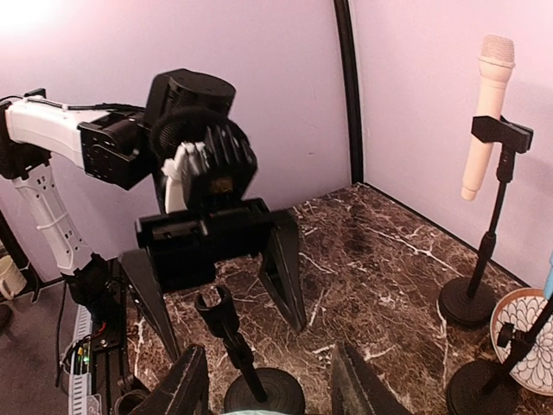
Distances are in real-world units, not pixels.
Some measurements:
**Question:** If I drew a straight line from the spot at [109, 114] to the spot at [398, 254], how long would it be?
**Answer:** 22.2 inches

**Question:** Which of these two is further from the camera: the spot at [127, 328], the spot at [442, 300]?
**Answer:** the spot at [127, 328]

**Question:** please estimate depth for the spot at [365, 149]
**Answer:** 33.1 inches

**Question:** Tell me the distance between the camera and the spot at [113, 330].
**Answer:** 19.2 inches

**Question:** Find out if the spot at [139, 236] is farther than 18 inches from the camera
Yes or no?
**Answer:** no

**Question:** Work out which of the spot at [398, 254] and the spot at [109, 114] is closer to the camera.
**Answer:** the spot at [109, 114]

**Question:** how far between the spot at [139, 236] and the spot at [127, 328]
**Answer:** 16.9 inches

